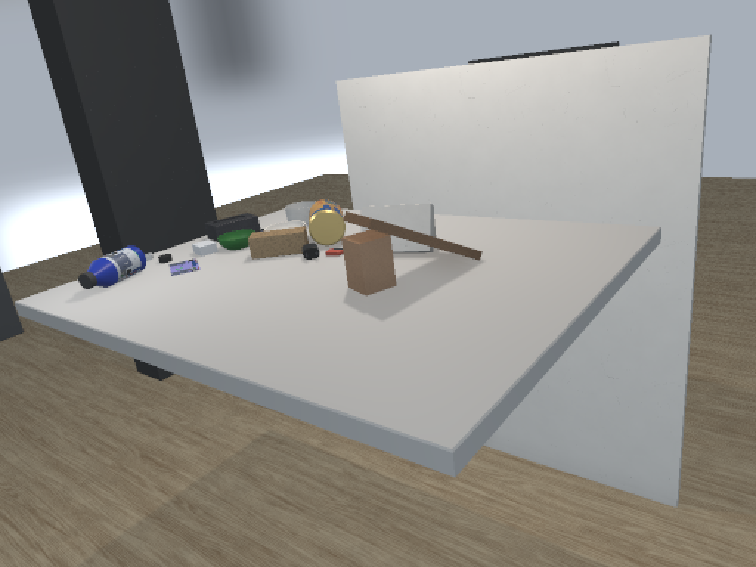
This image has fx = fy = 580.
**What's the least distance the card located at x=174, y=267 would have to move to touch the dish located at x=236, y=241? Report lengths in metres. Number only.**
0.060

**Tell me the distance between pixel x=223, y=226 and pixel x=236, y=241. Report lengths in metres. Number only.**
0.123

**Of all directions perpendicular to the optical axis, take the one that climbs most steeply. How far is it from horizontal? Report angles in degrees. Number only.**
70

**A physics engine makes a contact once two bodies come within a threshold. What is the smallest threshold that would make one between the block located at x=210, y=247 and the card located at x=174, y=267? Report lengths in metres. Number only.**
0.016

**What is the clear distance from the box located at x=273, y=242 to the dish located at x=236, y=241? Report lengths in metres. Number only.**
0.045

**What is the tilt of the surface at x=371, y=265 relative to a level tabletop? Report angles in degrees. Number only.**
90

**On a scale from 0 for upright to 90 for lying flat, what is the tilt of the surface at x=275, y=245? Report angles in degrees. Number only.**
0

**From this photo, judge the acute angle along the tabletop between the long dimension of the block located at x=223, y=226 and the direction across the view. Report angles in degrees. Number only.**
37

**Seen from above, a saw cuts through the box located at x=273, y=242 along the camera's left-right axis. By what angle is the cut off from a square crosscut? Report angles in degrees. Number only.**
88

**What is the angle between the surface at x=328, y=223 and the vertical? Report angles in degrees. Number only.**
0

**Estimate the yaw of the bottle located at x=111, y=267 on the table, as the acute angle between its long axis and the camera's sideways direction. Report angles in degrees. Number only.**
70

